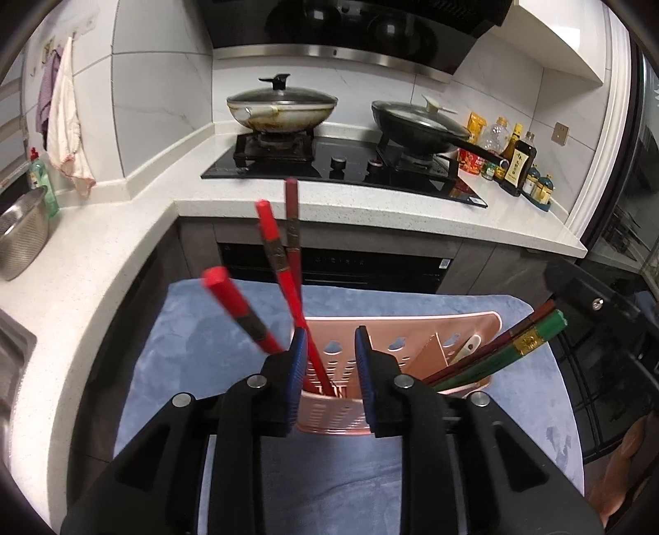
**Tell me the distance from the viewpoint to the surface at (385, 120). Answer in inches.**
24.8

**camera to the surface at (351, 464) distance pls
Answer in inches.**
8.5

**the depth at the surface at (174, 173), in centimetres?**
55.4

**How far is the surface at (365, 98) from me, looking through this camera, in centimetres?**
82.3

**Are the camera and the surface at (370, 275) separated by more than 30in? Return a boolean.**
False

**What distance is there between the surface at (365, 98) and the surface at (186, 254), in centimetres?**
84.0

